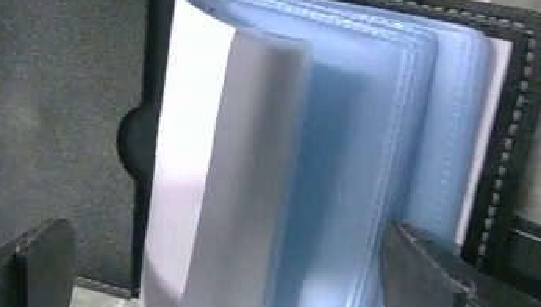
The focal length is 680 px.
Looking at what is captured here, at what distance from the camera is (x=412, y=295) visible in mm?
119

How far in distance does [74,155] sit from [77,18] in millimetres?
38

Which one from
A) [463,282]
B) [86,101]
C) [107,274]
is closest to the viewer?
[463,282]

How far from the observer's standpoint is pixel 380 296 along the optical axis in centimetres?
14.9

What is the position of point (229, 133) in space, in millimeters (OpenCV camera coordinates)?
(-8, -4, 128)

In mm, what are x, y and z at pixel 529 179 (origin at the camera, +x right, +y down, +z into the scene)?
(53, 5, 140)

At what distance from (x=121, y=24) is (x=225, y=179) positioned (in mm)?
61

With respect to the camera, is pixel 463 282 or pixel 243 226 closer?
pixel 463 282

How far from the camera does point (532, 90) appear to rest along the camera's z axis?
0.432ft

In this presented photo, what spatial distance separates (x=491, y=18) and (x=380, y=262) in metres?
0.054

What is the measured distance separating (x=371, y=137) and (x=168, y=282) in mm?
51

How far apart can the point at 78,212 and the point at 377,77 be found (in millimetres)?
101

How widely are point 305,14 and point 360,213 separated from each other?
43 millimetres

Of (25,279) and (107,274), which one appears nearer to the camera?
(25,279)

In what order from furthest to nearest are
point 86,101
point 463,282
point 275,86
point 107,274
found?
point 107,274, point 86,101, point 275,86, point 463,282

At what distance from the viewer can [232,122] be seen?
128mm

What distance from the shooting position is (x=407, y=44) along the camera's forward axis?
0.429ft

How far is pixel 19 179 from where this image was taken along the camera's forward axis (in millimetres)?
195

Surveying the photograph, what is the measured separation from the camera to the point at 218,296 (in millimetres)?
139

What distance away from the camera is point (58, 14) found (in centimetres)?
17.3

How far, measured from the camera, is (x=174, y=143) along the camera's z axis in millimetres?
135

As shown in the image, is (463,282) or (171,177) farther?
(171,177)

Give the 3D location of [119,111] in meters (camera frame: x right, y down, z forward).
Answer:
(-0.040, -0.011, 0.177)
